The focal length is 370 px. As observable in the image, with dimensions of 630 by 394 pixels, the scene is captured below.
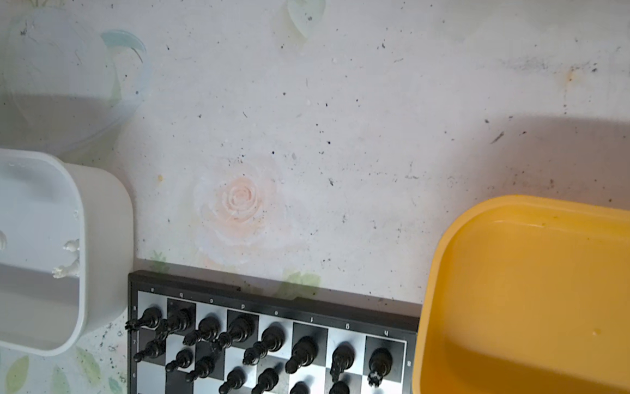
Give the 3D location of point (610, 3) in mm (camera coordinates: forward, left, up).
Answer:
(239, -202, 123)

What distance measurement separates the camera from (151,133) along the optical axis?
0.38 m

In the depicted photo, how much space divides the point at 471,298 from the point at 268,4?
28.3 cm

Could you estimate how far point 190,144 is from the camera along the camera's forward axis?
1.182ft

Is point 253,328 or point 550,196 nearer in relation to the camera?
point 550,196

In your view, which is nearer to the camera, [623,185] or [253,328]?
[623,185]

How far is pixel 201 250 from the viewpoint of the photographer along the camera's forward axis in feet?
1.17

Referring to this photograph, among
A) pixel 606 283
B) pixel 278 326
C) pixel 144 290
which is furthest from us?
pixel 144 290

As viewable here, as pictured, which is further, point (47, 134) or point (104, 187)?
point (47, 134)

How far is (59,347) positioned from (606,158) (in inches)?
18.04

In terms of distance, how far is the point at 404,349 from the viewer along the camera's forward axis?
0.27m

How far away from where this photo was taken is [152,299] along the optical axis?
1.174 feet

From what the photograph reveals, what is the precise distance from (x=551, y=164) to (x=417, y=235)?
0.11 m

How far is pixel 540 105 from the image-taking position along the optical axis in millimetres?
254

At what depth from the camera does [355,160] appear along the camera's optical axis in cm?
30.3

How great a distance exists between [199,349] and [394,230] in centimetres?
20.6

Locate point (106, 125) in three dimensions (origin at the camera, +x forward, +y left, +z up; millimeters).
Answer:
(395, 202, 63)

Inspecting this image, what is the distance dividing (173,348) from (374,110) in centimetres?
27.3

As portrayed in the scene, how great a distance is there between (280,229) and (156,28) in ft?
0.69

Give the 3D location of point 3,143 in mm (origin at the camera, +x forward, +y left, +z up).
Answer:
(445, 333, 52)

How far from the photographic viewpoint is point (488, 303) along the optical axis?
261 mm

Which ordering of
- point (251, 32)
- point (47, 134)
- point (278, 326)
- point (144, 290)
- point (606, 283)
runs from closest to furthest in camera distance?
point (606, 283) → point (278, 326) → point (251, 32) → point (144, 290) → point (47, 134)

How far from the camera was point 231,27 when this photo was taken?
344 mm
